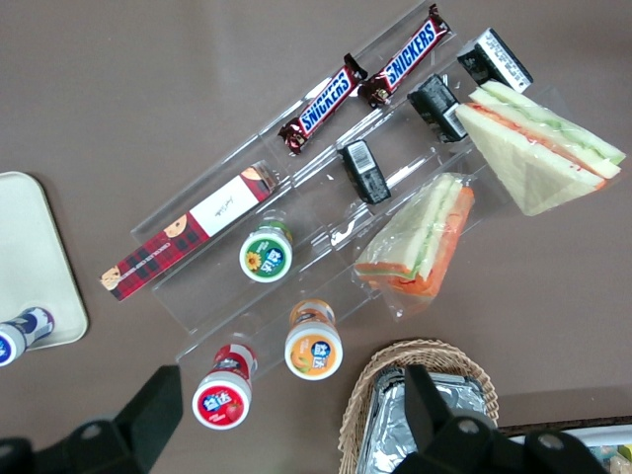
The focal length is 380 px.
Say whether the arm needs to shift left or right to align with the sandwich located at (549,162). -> Right
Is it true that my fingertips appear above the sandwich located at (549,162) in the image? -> No
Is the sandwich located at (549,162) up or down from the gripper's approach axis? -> Up
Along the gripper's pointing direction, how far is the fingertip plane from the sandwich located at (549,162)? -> 0.182 meters
